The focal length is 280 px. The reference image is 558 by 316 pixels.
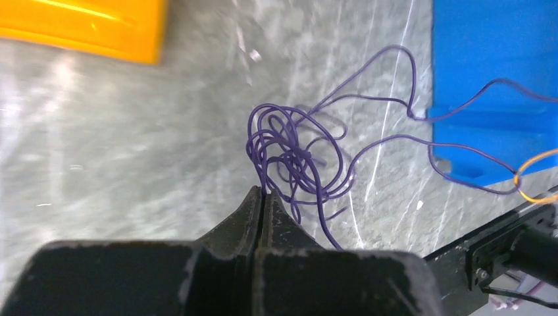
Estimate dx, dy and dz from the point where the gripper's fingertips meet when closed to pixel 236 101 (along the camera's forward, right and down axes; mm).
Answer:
(64, -25, -62)

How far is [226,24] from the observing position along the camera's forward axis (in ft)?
0.656

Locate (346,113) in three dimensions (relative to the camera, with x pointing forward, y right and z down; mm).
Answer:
(256, 61, -42)

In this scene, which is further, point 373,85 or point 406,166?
point 406,166

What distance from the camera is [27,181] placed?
0.562 ft

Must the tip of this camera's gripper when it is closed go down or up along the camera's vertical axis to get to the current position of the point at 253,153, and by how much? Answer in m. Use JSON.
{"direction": "up", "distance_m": 0.023}

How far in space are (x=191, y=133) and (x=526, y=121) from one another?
0.252 meters

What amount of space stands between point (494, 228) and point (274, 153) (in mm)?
361

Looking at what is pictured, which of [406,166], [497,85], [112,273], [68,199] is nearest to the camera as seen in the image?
[112,273]

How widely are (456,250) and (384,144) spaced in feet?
0.665

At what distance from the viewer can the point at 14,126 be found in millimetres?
164

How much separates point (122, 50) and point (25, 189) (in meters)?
0.107

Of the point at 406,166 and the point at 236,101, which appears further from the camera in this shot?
the point at 406,166

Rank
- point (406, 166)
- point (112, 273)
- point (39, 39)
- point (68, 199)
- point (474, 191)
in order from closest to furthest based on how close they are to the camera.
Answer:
point (112, 273)
point (39, 39)
point (68, 199)
point (406, 166)
point (474, 191)

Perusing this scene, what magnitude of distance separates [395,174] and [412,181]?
1.09 inches

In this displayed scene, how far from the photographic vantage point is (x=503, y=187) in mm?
383

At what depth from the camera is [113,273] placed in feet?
0.104

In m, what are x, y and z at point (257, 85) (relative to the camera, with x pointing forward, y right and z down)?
(0.218, -0.016, -0.057)

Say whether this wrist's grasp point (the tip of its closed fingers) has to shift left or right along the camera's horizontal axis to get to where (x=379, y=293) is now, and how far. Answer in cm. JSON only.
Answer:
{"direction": "right", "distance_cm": 1.7}

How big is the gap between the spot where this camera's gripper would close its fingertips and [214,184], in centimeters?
8.2

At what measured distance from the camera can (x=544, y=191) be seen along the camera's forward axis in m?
0.432

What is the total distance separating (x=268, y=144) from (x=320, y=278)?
191 mm

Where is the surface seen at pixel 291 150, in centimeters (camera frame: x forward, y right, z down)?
(23.0, 1.0, -0.8)

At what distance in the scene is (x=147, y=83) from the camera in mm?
187

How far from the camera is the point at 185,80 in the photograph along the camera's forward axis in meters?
0.197

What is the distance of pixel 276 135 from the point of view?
22.2 cm

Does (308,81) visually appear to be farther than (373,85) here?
No
